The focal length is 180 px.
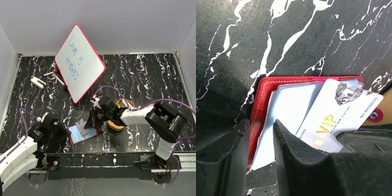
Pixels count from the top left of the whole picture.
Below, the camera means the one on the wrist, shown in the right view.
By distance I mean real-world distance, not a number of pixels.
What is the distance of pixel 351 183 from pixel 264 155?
15.4 centimetres

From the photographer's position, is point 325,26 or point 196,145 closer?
point 196,145

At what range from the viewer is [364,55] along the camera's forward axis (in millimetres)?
213

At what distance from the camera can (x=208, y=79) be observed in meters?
0.102

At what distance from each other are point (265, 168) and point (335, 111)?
4.30 inches

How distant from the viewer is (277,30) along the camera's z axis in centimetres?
11.8

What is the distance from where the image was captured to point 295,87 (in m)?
0.152

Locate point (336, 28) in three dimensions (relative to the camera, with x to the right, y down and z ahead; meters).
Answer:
(0.035, -0.059, 0.158)

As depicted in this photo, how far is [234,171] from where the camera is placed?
0.062 meters

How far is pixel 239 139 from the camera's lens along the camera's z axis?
0.298 ft

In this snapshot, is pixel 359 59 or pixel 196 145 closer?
pixel 196 145

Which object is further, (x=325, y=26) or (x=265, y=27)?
(x=325, y=26)

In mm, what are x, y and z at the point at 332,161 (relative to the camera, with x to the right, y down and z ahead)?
(7, 12, 34)

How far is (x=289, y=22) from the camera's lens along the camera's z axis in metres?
0.121

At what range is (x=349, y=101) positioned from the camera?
173 millimetres

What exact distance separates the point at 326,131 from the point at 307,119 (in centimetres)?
2.5

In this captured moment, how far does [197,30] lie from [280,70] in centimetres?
6.9
